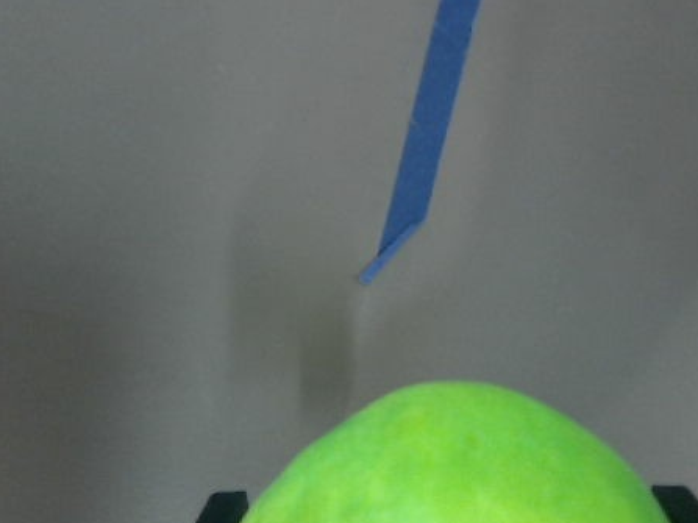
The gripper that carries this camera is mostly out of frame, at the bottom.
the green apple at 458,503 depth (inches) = 4.8
